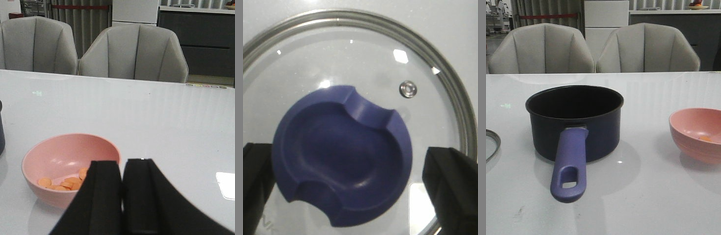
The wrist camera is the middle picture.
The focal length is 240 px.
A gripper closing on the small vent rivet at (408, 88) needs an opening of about 1.1cm.
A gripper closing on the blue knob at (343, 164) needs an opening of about 5.8cm.
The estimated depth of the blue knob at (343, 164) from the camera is 10.5cm.
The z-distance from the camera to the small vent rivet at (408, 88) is 15.6cm.
